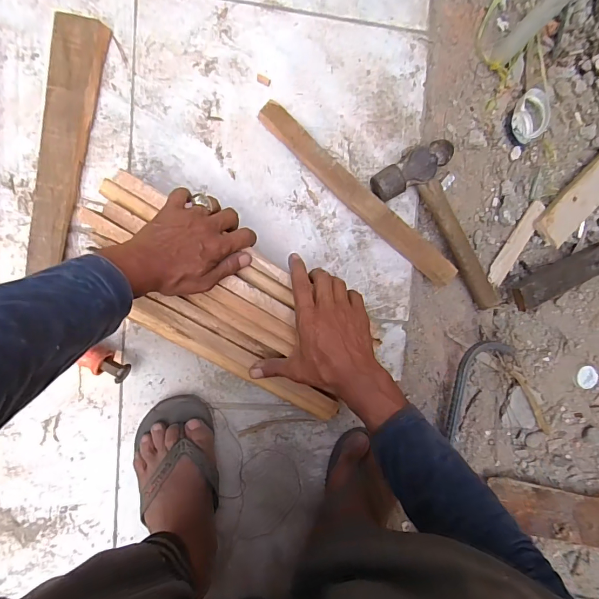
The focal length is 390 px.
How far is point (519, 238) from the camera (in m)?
0.618
